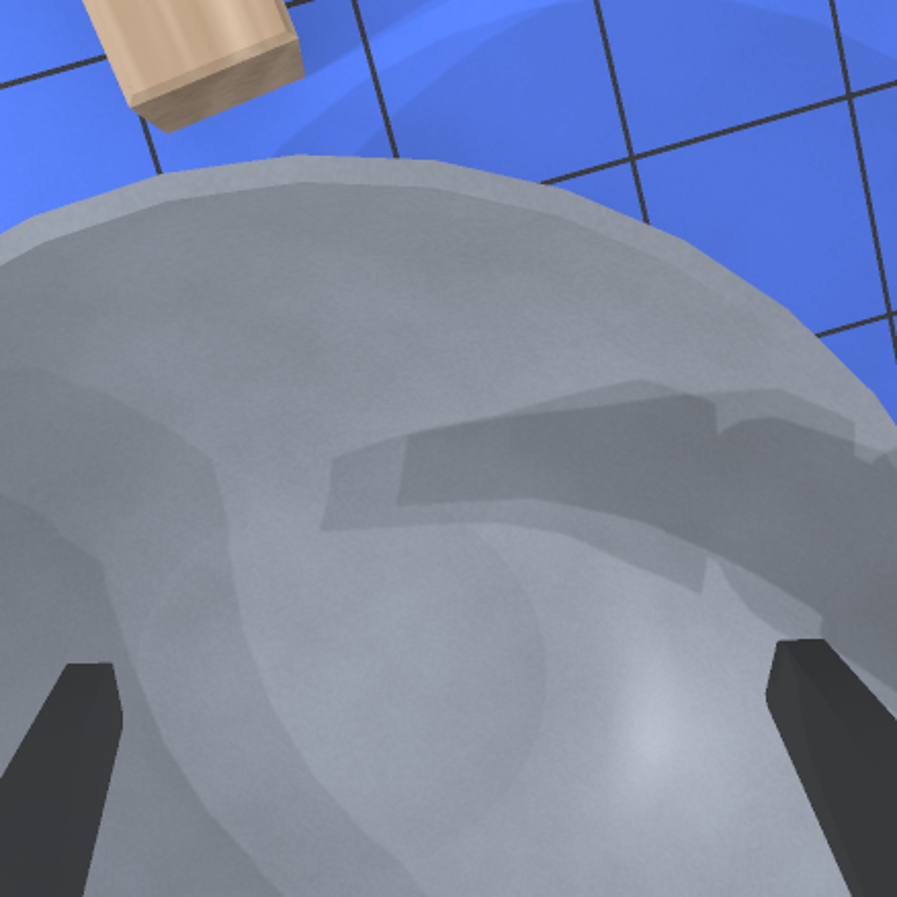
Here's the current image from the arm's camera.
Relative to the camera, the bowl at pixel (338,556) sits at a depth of 16.6 cm.
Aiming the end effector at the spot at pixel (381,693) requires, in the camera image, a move down.
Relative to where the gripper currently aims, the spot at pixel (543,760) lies 2.1 cm right and 4.4 cm down.
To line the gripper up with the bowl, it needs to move 1.6 cm left.
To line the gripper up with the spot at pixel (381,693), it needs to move 0.8 cm left.
